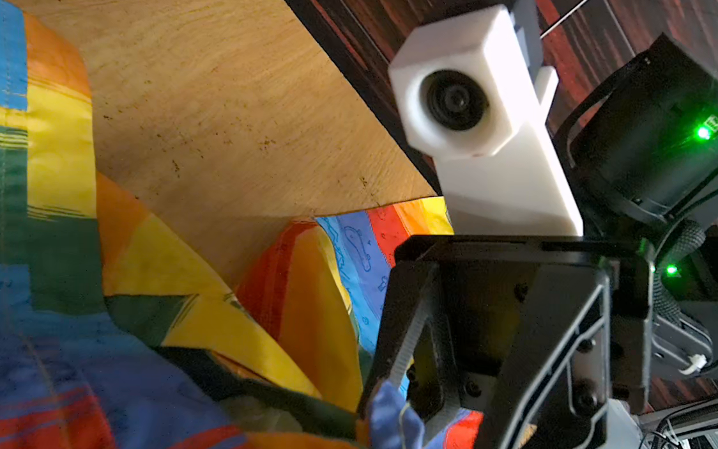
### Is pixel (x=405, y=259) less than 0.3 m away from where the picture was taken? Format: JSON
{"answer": true}

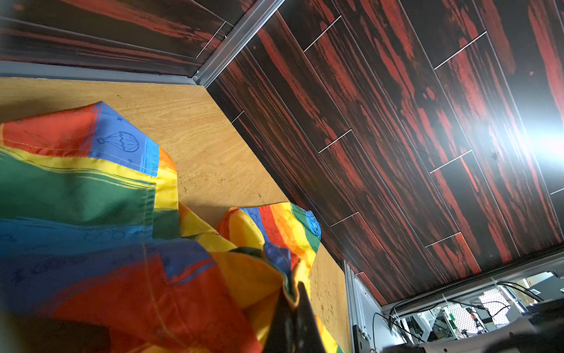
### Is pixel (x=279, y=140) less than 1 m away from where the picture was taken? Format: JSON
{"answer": true}

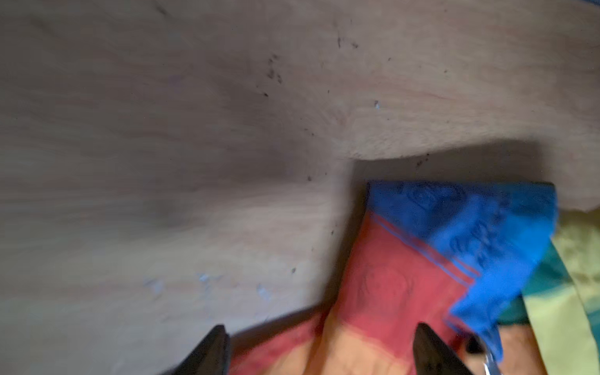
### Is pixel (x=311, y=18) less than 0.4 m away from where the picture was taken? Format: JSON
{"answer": true}

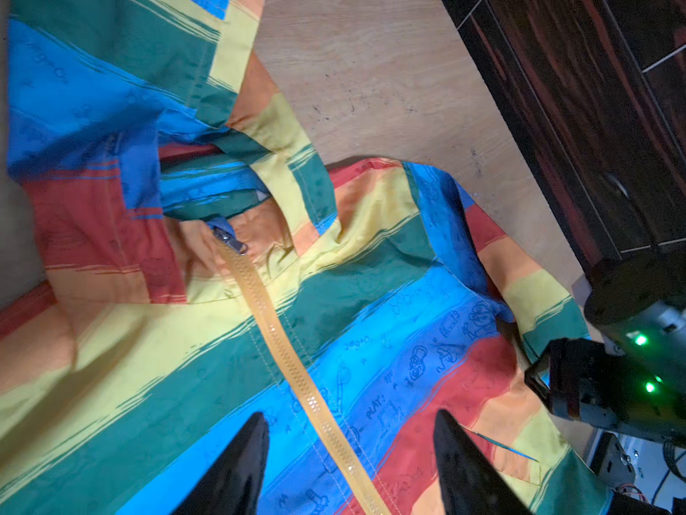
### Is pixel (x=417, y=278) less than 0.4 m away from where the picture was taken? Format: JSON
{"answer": true}

